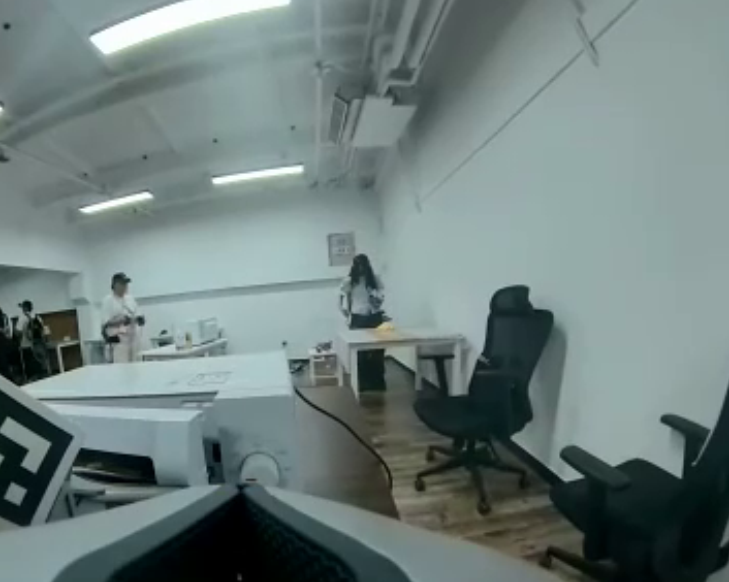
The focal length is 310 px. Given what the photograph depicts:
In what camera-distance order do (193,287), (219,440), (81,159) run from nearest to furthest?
(219,440) < (81,159) < (193,287)

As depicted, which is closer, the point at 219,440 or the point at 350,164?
the point at 219,440

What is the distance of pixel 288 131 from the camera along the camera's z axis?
155.33 inches

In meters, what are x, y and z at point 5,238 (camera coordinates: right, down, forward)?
(-4.946, -1.038, 2.557)

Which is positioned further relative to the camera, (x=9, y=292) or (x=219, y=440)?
(x=9, y=292)

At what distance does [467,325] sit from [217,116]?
348.2cm

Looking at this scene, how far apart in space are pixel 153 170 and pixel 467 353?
4.55 m

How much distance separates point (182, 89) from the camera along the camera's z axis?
2642 mm

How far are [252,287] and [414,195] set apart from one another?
284.5 centimetres

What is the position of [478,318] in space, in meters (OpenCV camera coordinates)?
(0.922, 0.208, 2.638)

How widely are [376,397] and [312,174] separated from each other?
338.3cm

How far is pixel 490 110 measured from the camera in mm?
2179

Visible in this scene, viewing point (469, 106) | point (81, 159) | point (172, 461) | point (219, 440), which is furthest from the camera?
point (81, 159)

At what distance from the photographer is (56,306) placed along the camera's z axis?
393.4 cm

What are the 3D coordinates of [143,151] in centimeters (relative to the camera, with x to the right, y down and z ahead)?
(-283.3, -207.0, 344.8)

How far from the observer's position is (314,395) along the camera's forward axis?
1.12 metres

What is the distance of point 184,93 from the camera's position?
2708 mm

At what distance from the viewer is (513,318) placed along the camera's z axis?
1.91 m

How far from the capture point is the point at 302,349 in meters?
5.07

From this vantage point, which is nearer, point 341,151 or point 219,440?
point 219,440

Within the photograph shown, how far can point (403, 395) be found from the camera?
332.3 centimetres

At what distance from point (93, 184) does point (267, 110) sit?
269.9 cm

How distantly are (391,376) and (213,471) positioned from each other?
3913mm
